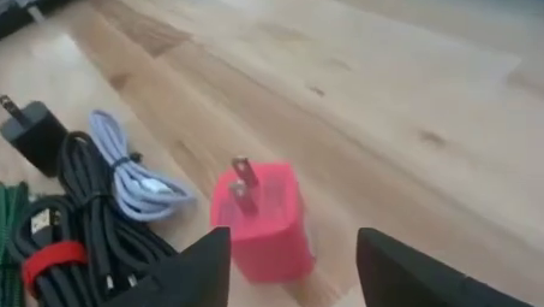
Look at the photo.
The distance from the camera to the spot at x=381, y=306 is 9 centimetres.
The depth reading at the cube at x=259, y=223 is 14 centimetres.
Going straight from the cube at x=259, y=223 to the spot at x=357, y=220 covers 5 centimetres.
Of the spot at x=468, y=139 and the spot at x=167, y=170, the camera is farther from the spot at x=167, y=170.
